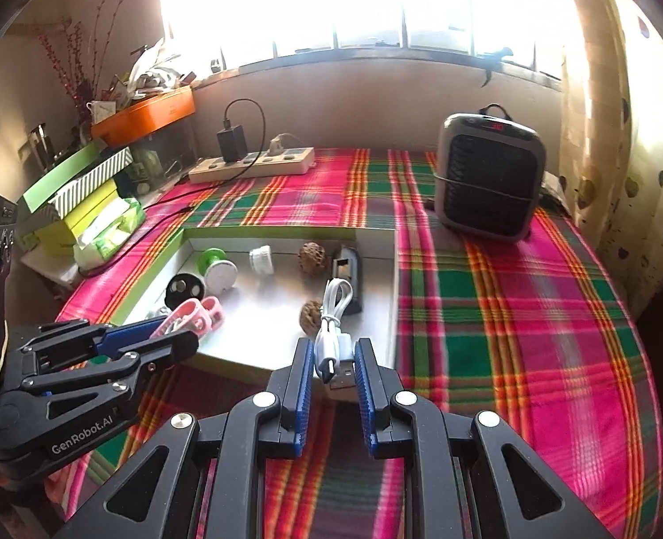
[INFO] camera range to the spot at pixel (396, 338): 19.8 cm
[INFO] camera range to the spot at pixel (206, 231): 28.3 cm
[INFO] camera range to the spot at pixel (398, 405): 7.4 cm
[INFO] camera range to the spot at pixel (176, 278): 23.6 cm
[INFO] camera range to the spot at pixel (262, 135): 57.4 cm
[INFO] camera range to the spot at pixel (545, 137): 39.3 cm
